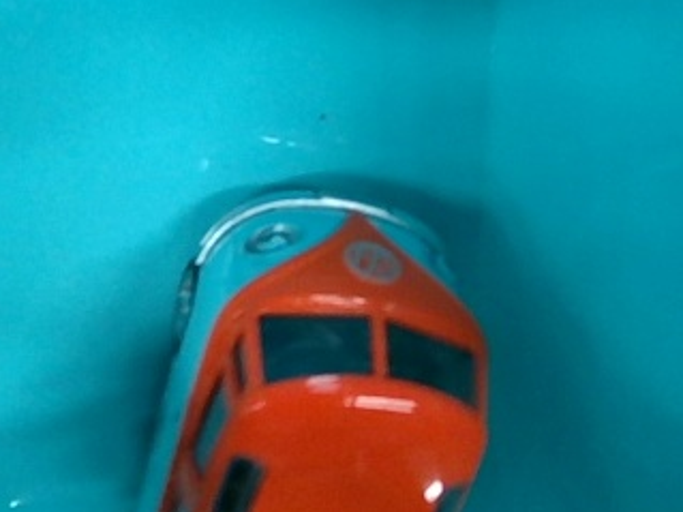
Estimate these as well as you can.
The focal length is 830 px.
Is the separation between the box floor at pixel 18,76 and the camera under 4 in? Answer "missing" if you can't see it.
No
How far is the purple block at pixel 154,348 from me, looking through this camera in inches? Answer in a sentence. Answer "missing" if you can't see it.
missing
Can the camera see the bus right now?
Yes
